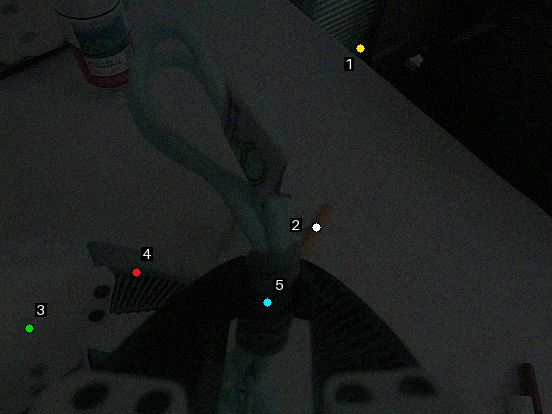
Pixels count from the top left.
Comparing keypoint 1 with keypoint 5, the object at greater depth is keypoint 1.
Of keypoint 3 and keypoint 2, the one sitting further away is keypoint 2.
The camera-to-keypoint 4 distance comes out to 17 cm.
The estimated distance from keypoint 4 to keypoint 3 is 4 cm.
